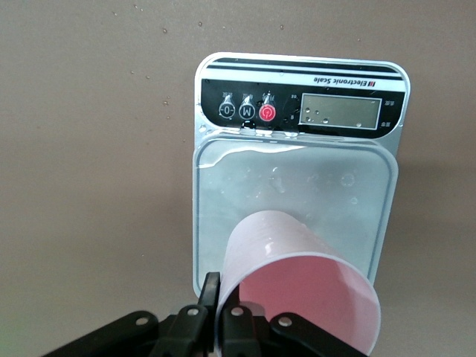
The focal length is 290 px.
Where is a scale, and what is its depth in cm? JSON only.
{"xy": [298, 134], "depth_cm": 20.7}
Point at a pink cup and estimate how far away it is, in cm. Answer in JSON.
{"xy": [285, 269], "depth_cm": 20.7}
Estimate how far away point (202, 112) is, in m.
0.210
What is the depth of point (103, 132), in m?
0.242
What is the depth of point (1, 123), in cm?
25.0
